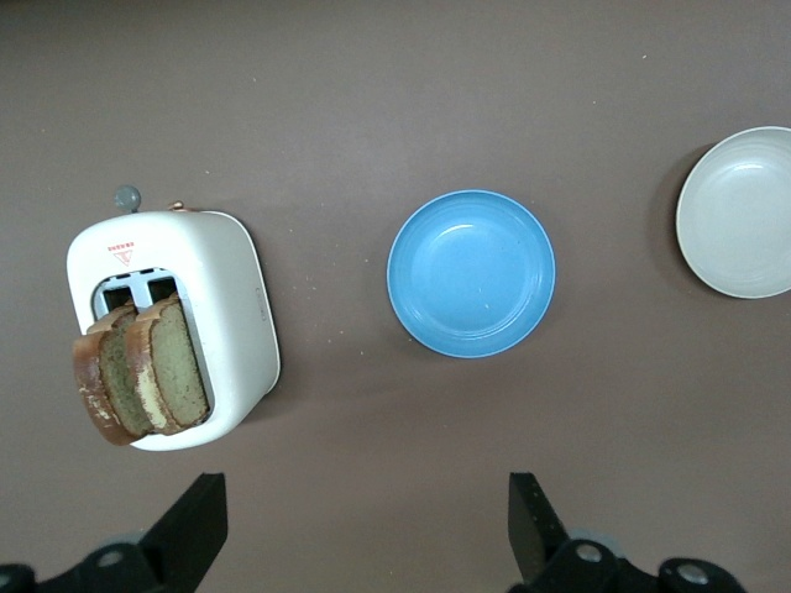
Query: Relative to the blue plate near 471,264, is the brown crust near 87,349 closer to or farther from the camera?
a: closer
b: farther
Result: a
Query: In this gripper camera view, is the blue plate near 471,264 too wide to fit between fingers that open to 90 mm?
a: No
b: Yes
Result: b
Query: Toward which side of the frame must the blue plate near 471,264 be moved to get to the brown crust? Choose left or right.
a: left
b: right
Result: a
Query: Horizontally in the photo, is the path from the blue plate near 471,264 to the toaster to the right or to the left?
a: right
b: left
Result: b
Query: Is the toaster down or up from the brown crust, going by the image?
a: up
b: down
Result: a
